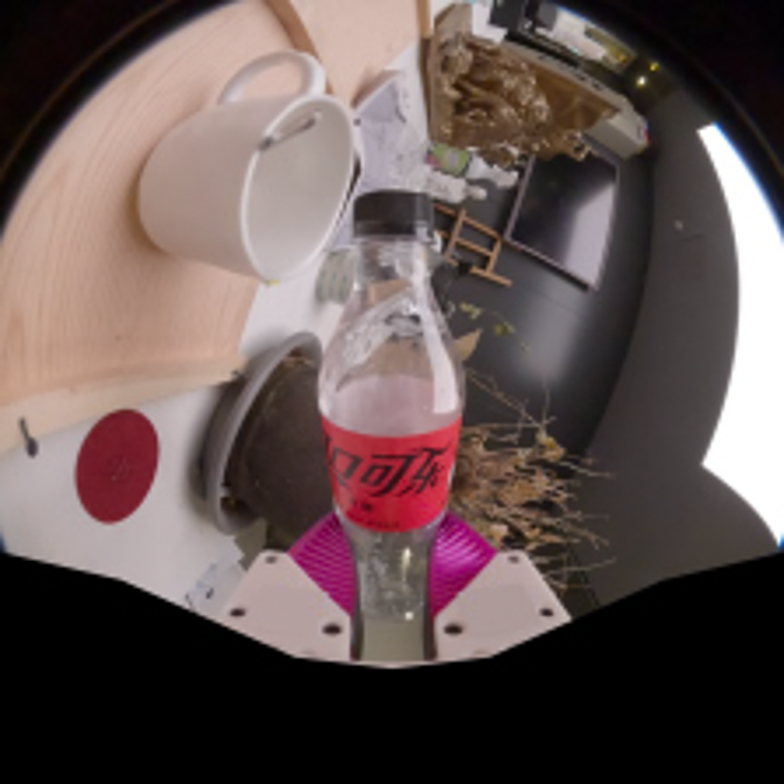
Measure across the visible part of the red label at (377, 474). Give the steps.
Real size ~ 4.1 cm
Endpoints: (329, 473), (448, 476)
Size in pixels = sqrt((448 - 329)**2 + (476 - 473)**2) = 119 px
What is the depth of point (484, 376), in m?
2.324
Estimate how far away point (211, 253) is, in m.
0.096
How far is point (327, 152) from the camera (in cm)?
12.4
